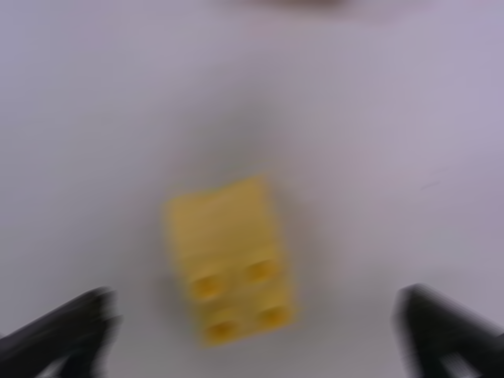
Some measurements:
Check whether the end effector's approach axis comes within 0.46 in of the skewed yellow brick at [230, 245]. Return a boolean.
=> False
